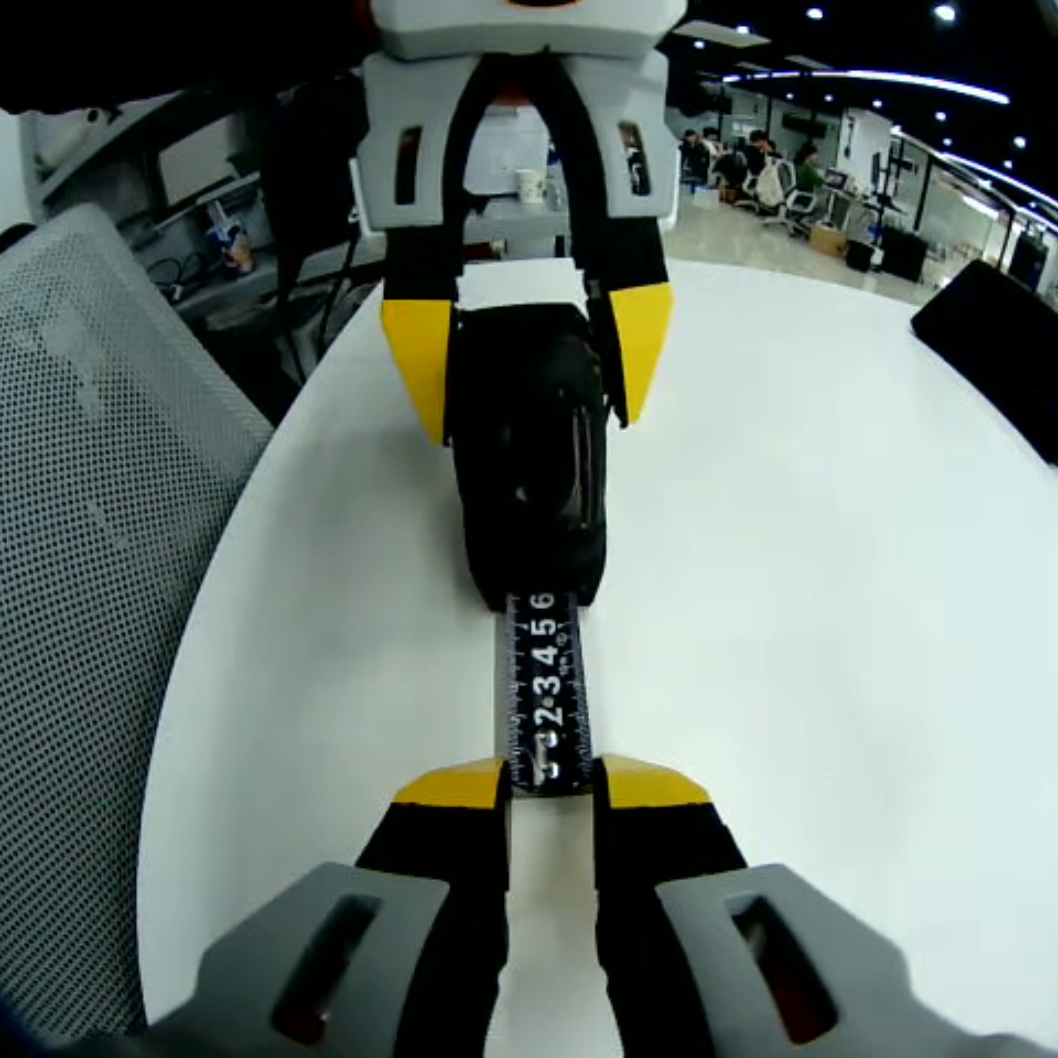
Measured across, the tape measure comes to 22 mm.
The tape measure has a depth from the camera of 121 mm.
